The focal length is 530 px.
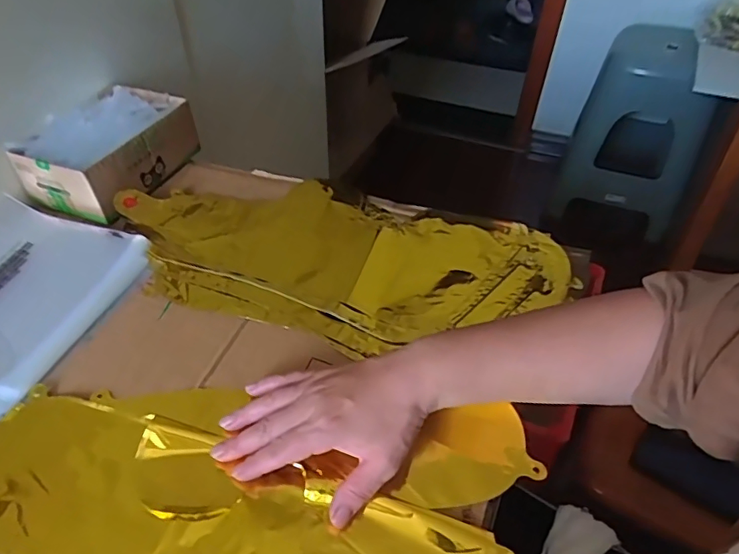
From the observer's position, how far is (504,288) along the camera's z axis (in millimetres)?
537

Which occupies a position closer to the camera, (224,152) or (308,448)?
(308,448)

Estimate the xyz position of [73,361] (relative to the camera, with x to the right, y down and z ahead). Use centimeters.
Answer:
(-26.8, 7.7, 45.3)

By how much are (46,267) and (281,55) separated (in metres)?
0.869

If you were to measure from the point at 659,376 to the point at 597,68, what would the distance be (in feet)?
7.853

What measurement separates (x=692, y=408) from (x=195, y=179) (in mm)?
558

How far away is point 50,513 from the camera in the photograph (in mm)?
356

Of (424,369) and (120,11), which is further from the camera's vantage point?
(120,11)

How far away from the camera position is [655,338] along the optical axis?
1.252ft

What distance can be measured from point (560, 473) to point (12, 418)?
2.296 feet

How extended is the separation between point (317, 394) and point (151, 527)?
0.491 ft

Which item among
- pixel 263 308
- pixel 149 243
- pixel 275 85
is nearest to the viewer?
pixel 263 308

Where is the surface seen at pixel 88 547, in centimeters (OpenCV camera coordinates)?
(-19.6, 18.9, 34.2)

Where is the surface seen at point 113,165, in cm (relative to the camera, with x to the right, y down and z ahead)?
(-28.9, -12.5, 58.1)

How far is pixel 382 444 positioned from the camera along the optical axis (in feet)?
1.180

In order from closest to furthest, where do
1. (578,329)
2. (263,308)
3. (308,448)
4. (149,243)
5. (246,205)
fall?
(308,448) → (578,329) → (263,308) → (149,243) → (246,205)

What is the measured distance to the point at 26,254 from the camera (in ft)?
1.781

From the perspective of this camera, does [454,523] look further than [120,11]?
No

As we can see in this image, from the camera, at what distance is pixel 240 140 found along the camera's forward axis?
1.334 meters

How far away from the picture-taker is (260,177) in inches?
26.43

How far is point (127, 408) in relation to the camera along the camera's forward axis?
41.6 cm

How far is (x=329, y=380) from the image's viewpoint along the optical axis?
0.385 metres

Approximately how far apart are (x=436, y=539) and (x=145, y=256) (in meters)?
0.398
